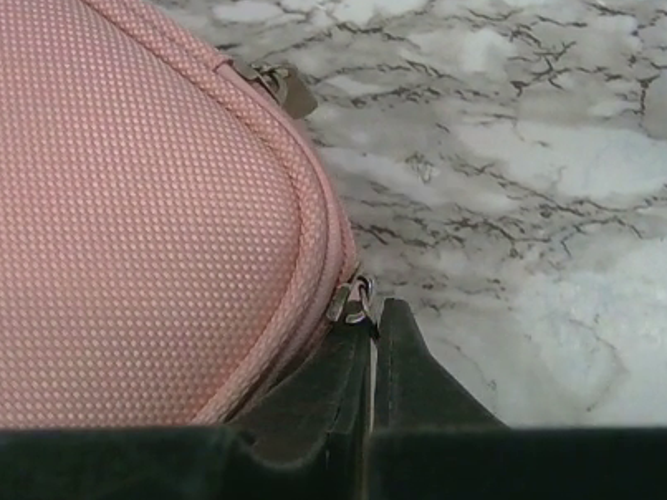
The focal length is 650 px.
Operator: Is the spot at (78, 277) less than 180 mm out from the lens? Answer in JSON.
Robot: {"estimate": true}
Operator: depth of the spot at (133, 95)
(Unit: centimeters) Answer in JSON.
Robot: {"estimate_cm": 14.3}
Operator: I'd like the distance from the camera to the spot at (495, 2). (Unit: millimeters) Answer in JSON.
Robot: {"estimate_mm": 216}
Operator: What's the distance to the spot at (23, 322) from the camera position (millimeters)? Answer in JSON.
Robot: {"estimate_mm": 143}
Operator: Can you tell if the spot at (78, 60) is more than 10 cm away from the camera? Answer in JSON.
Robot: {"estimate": true}
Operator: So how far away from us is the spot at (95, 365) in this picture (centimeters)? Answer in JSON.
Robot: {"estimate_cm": 13.8}
